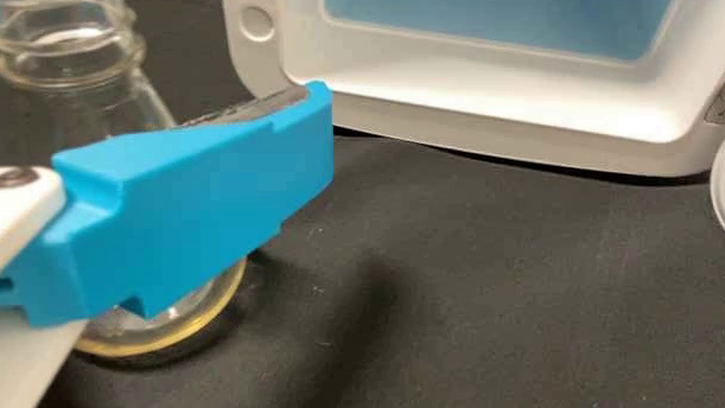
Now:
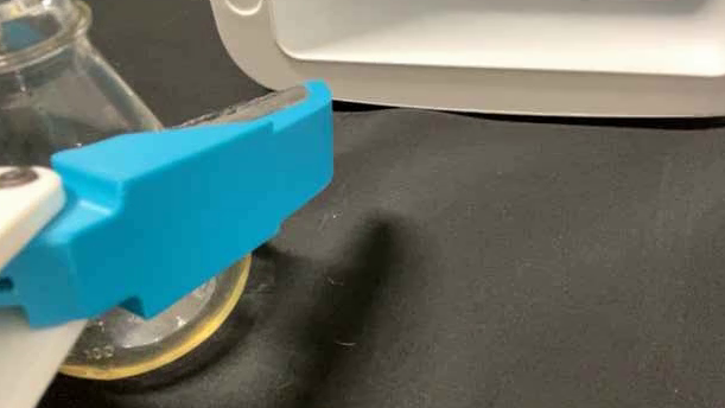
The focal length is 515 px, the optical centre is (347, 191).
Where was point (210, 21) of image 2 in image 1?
[217, 35]
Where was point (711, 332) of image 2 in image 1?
[630, 360]
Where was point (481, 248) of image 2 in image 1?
[447, 271]
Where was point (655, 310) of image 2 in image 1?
[587, 337]
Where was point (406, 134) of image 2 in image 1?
[390, 163]
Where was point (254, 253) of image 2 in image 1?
[249, 256]
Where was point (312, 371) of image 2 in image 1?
[292, 365]
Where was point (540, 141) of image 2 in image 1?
[507, 182]
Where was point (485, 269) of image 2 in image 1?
[449, 290]
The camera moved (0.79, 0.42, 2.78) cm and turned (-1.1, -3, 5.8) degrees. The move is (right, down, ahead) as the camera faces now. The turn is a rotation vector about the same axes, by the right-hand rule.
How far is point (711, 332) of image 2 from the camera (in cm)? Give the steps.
Match in image 1: (630, 360)
Lens distortion: small
With the camera's turn undone = (630, 360) rotated by (1.1, 3, -5.8) degrees = (680, 323)
Shift in x = 680 - 711 = -31 px
Pixels from centre = 680 - 347 = 333 px
Depth = (focal length * move right - pixels from centre * move ahead) / shift = (515 * 0.79 - 333 * 2.78) / (-31) = (406.85 - 925.74) / (-31) = -518.89 / (-31) = 16.7 cm
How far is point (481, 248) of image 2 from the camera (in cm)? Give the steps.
Match in image 1: (447, 271)
Lens distortion: small
With the camera's turn undone = (447, 271) rotated by (1.1, 3, -5.8) degrees = (482, 250)
Shift in y = 250 - 248 = 2 px, too small to triangulate
Estimated depth ~ 20.5 cm
